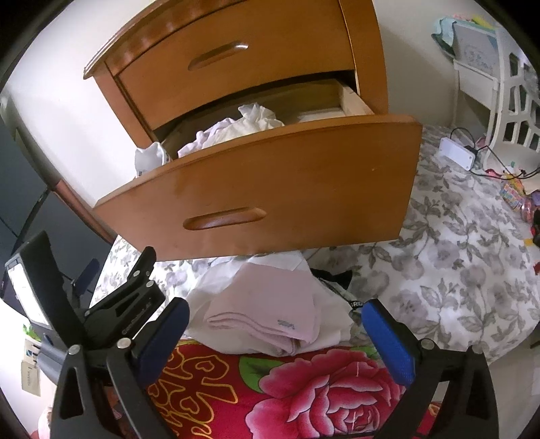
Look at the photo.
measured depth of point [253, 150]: 141 mm.
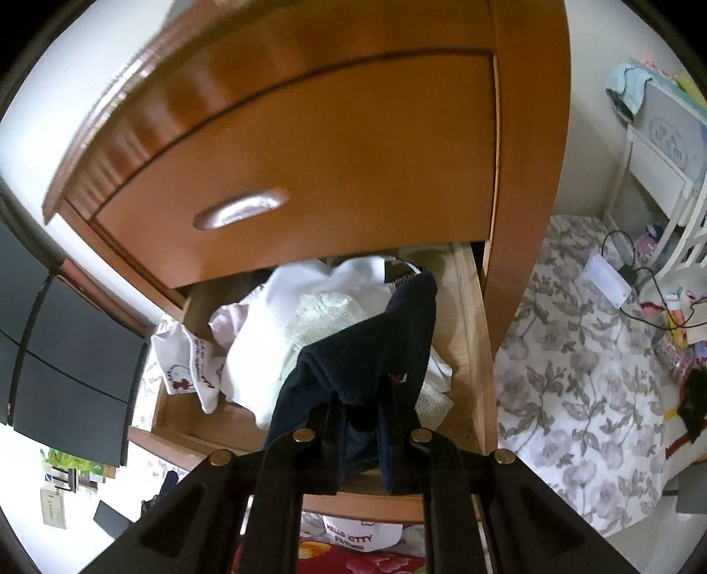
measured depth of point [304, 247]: 227 mm.
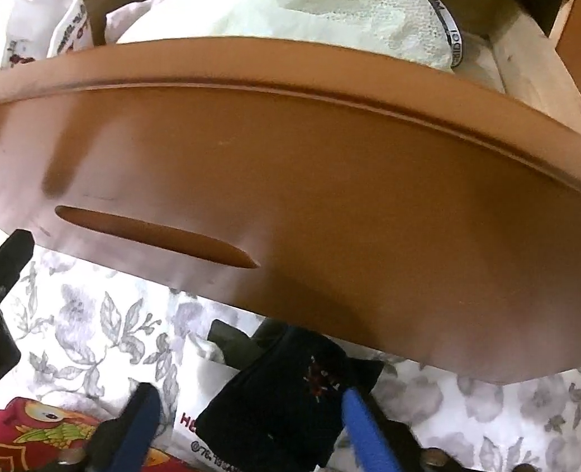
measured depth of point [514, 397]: 255 mm.
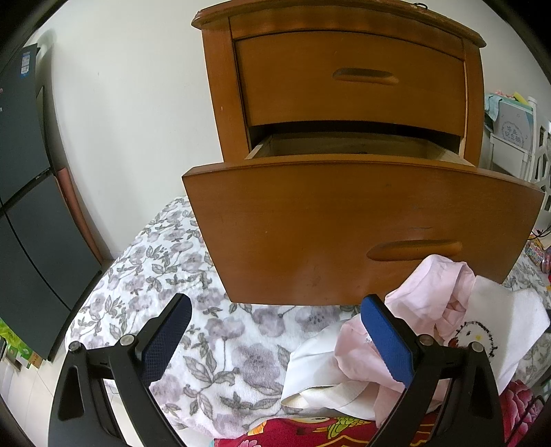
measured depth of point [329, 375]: 146 mm.
